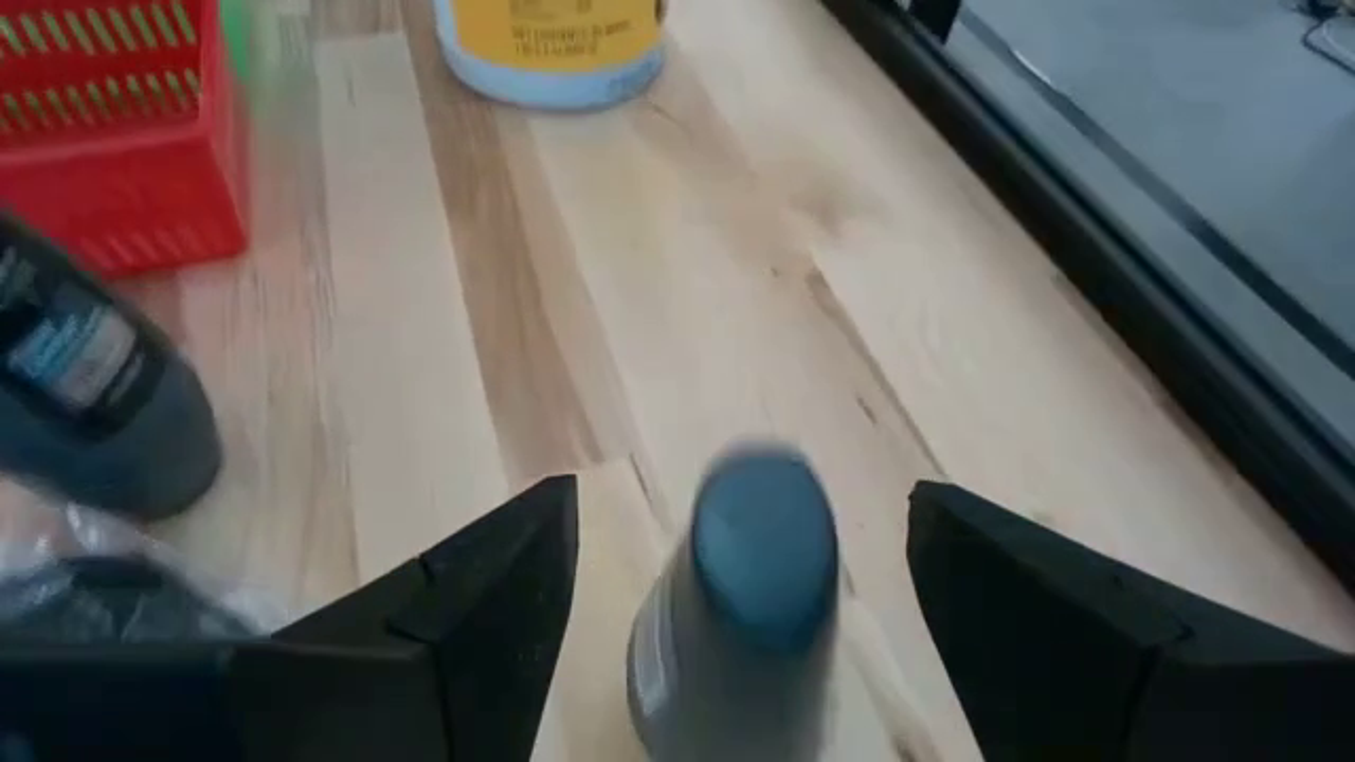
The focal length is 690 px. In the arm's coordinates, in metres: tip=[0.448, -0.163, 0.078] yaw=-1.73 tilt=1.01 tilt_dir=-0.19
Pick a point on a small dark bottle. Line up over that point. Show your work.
Small dark bottle: pixel (735, 593)
Going straight down, the gripper lands at: (744, 501)
Gap right in the image ≈ -0.005 m
Gap up in the image ≈ -0.021 m
Image right, in the arm's axes = (cos(yaw), sin(yaw)) = (cos(-1.73), sin(-1.73)) = (-0.159, -0.987)
Image up, in the arm's axes = (-sin(yaw), cos(yaw)) = (0.987, -0.159)
Move = gap right × image right + gap up × image up = -0.005 × (-0.159, -0.987) + (-0.021) × (0.987, -0.159) = (-0.020, 0.008) m
Target = tip + move = (0.448, -0.163) + (-0.020, 0.008) = (0.428, -0.155) m
Distance to move = √((-0.020)² + 0.008²) = 0.022 m
Lined up already (within 0.02 m)? 0.022 ≥ 0.02, so no
